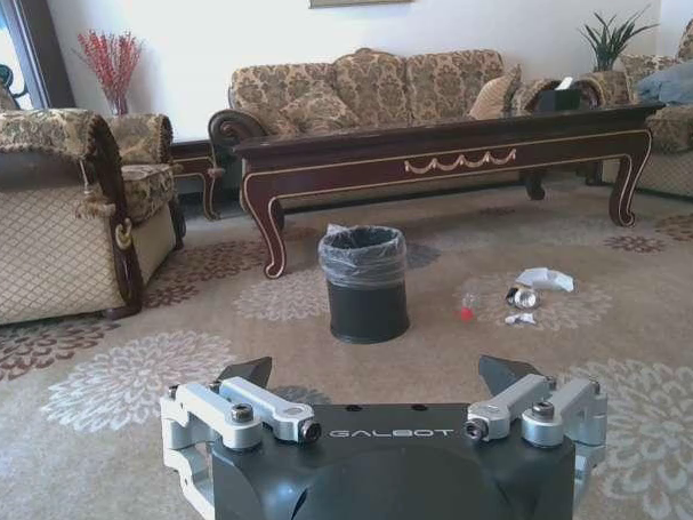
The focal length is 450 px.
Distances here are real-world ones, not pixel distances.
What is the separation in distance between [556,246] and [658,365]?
0.880 m

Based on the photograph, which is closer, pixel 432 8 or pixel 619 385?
pixel 619 385

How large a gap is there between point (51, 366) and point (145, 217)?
2.054 feet

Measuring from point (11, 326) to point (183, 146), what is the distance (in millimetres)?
1511

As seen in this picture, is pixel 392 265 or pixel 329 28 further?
pixel 329 28

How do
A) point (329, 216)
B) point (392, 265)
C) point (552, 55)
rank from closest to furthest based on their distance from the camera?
point (392, 265), point (329, 216), point (552, 55)

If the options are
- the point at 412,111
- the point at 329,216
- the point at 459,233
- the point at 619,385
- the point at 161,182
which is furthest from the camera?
the point at 412,111

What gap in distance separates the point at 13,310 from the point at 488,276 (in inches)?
61.20

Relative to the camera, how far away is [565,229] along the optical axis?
1.991m

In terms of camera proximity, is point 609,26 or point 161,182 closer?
point 161,182

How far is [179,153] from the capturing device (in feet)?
8.997

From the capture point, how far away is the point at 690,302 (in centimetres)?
122.6

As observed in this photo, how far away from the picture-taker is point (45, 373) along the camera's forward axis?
3.981ft

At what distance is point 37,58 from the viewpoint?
287.6 centimetres

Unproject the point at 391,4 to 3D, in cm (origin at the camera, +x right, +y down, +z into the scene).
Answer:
(34.4, -197.4, 345.6)

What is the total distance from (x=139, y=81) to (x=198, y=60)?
459 millimetres

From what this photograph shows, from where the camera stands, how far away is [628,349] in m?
1.036

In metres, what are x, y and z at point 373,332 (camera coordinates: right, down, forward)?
(0.073, 0.190, 1.187)

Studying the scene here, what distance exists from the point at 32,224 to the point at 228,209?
6.176ft

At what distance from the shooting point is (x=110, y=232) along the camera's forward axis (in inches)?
56.72

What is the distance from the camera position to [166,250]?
2.027 m

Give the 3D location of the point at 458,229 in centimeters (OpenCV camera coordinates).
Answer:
(54.2, -14.8, 217.0)

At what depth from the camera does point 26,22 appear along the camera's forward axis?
281.0 cm
